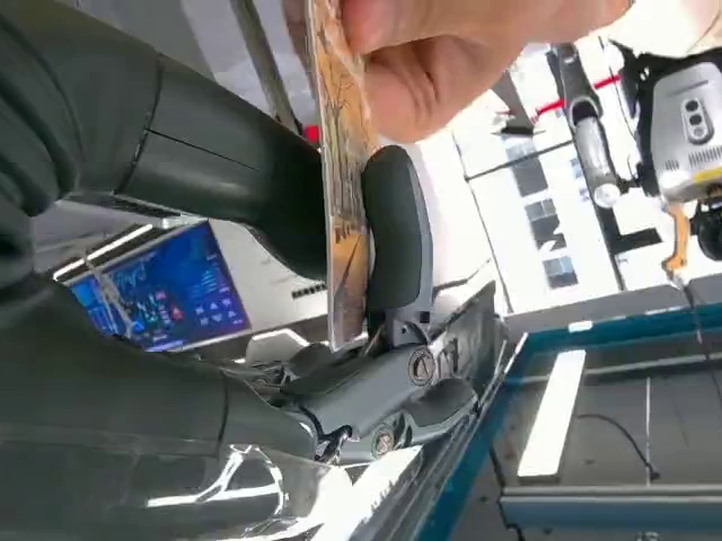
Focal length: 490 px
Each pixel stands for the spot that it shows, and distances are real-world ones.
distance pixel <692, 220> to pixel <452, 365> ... 167.4 cm.
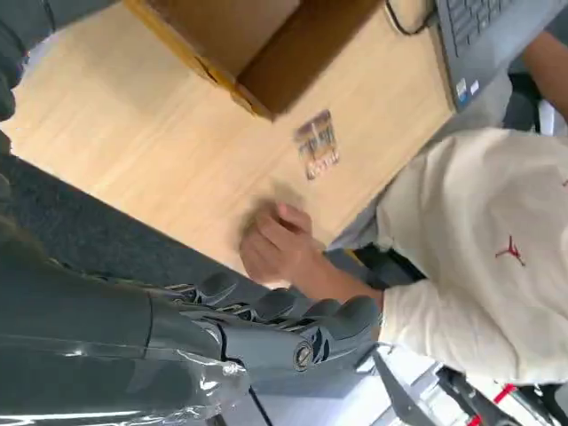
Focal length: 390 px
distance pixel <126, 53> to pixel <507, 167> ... 80.3 cm.
